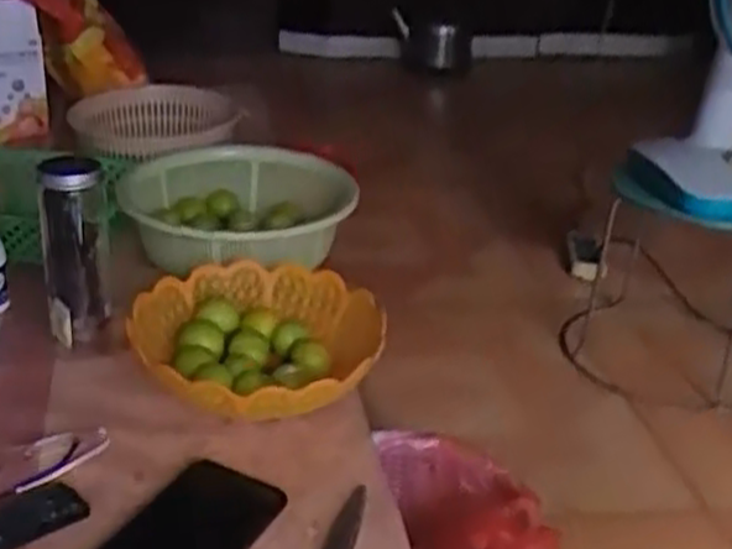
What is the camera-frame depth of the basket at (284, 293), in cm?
78.1
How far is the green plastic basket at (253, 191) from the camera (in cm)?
96.3
